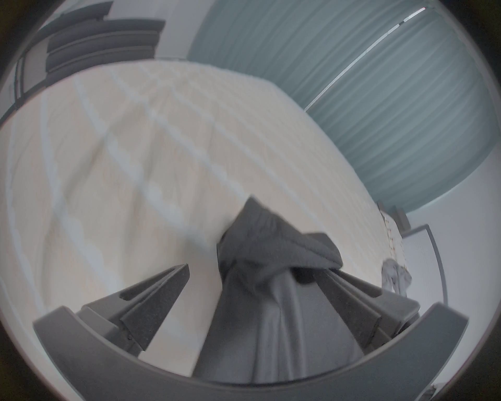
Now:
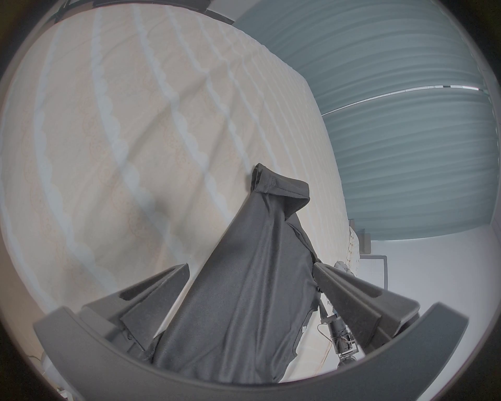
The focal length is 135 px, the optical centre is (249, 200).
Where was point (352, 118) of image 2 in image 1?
[335, 98]
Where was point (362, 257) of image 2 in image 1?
[404, 236]
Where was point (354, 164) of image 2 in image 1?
[358, 144]
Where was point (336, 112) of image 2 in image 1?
[317, 100]
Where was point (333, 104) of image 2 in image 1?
[310, 93]
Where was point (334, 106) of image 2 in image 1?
[312, 95]
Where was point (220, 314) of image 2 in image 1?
out of view
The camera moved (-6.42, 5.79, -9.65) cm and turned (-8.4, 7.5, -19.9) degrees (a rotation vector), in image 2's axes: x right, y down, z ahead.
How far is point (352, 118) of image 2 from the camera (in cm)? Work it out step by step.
Match in image 1: (335, 98)
Lens distortion: too large to triangulate
Estimated depth ≈ 96.5 cm
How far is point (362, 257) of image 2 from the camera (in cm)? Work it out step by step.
Match in image 1: (404, 236)
Lens distortion: too large to triangulate
Estimated depth ≈ 126.1 cm
